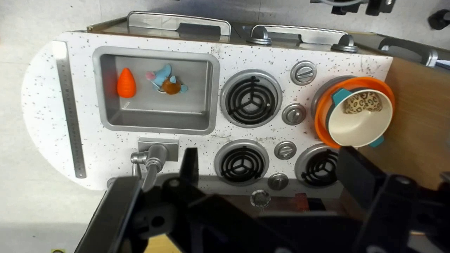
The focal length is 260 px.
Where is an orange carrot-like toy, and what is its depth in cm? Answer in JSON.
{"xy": [127, 84], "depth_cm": 62.6}
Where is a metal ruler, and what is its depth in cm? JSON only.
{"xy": [70, 116], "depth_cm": 60.1}
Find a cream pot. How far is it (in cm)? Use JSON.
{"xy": [356, 122], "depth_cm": 55.7}
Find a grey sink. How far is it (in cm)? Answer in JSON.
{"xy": [158, 128], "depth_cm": 61.0}
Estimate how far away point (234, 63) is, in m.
0.549
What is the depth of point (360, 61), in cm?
54.0
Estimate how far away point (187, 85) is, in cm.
64.2
